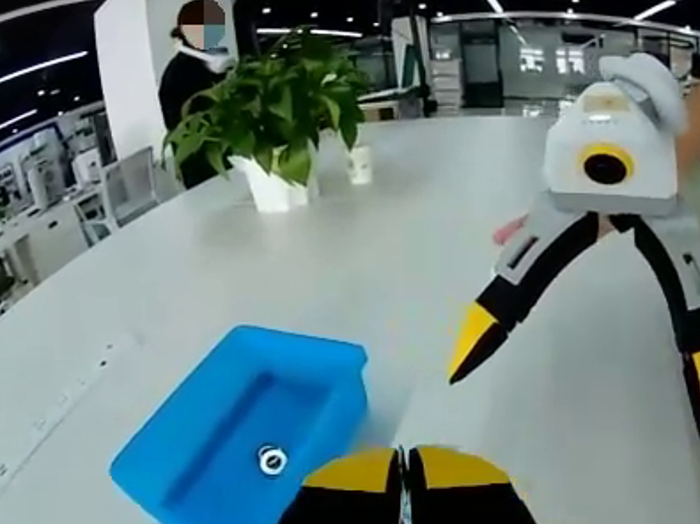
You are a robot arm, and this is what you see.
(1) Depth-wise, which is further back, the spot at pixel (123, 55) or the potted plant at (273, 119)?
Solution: spot at pixel (123, 55)
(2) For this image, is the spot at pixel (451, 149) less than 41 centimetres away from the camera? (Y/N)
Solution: N
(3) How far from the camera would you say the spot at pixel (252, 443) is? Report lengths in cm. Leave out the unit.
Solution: 24.8
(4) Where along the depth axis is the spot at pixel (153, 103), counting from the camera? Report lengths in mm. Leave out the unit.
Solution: 2613
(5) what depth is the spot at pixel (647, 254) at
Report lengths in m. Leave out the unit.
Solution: 0.156
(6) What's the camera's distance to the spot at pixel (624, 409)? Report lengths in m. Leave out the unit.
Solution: 0.198
